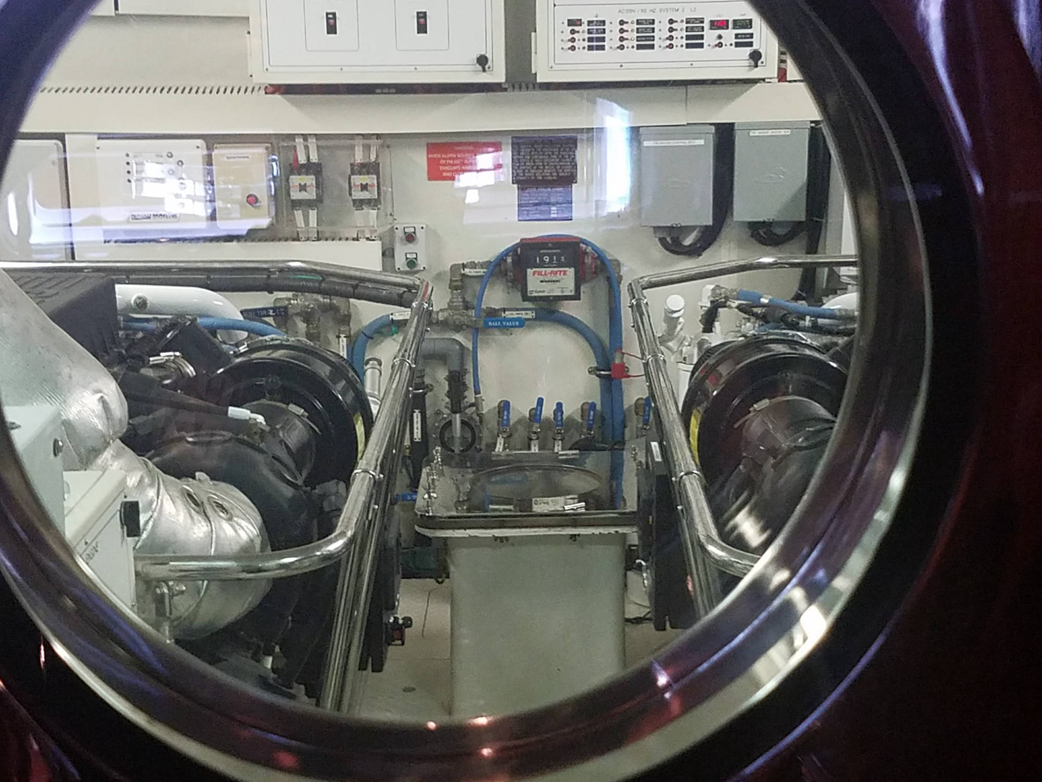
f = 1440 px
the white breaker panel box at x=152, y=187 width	0.3 m
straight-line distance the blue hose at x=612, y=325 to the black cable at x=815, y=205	0.7 m
